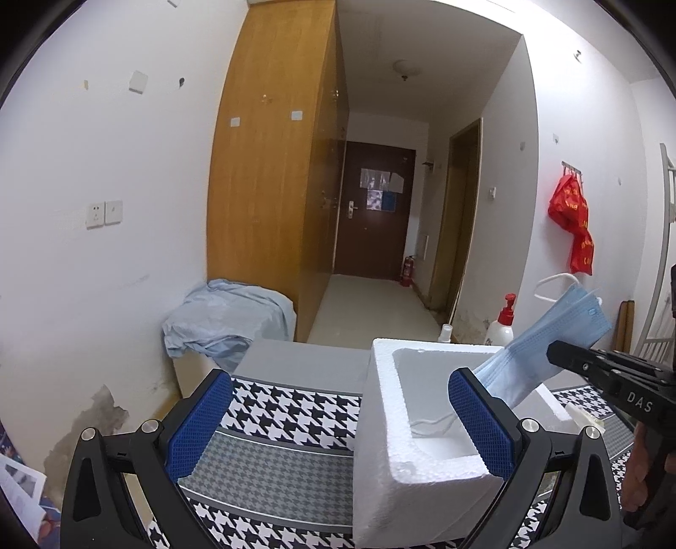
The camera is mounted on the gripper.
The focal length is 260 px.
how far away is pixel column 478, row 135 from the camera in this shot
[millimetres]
roughly 1703 mm

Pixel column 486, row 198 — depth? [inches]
roughly 66.3 in

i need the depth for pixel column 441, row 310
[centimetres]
roughly 287.7 cm

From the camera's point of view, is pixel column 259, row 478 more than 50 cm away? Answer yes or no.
no

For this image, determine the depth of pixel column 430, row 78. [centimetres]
roughly 185.5 cm

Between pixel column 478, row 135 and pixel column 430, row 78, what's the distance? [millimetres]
roughly 887 mm

